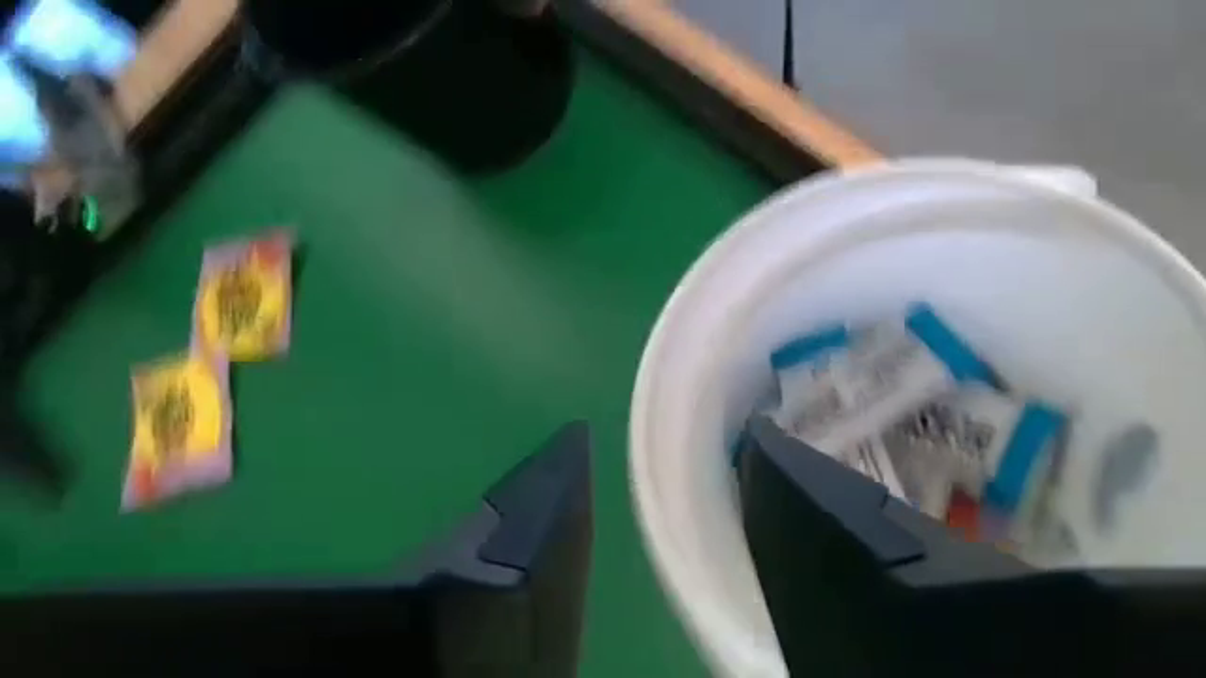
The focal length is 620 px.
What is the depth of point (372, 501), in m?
0.333
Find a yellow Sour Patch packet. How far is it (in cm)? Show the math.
Position in the image: (181, 383)
Edges: (177, 356), (177, 494)
Span in pixels = 494 - 356 = 138 px
Actual span: about 9.0 cm
Depth = focal length * actual span / span in pixels = 620 * 9.0 / 138 = 40.4 cm
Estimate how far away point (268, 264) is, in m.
0.394
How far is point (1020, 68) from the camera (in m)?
0.561
